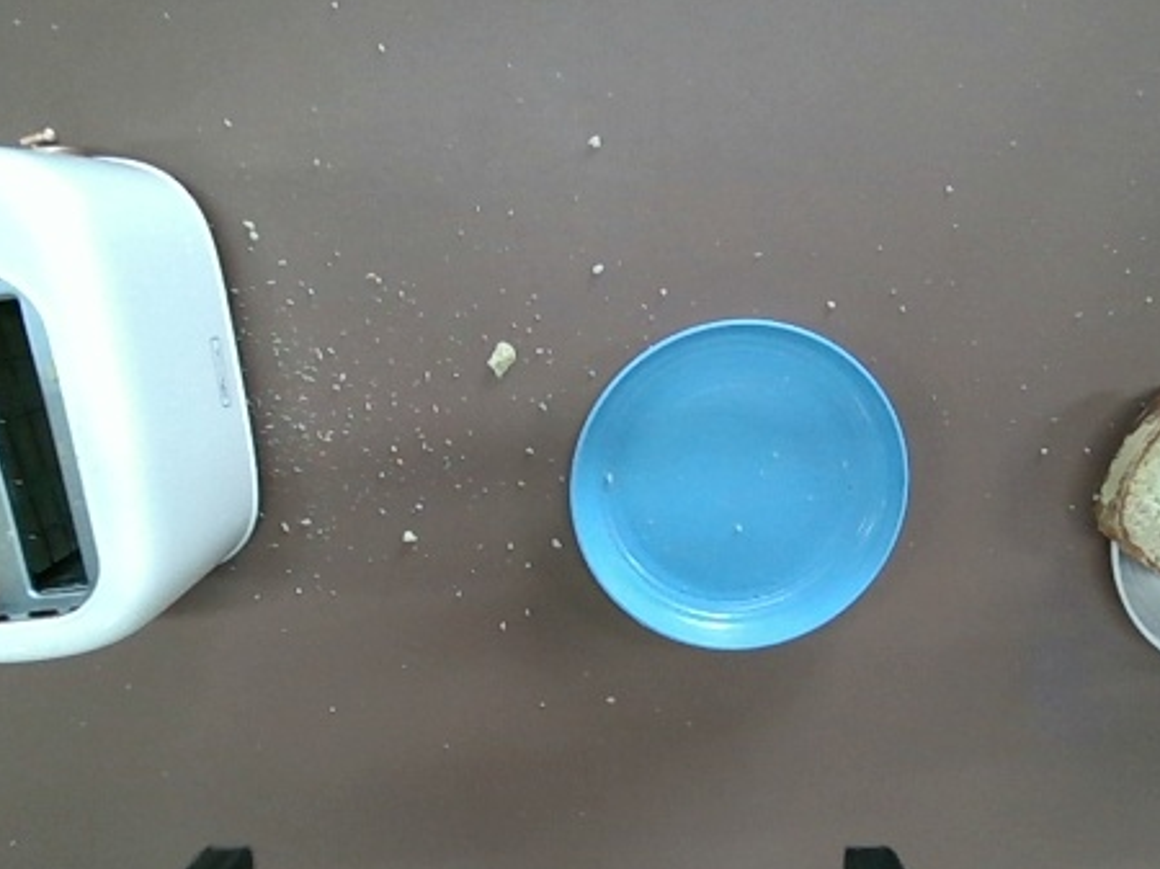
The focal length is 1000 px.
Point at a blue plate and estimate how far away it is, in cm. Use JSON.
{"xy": [738, 483], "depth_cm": 59.8}
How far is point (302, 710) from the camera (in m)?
0.628
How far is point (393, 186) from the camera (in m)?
0.554
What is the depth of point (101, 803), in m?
0.637
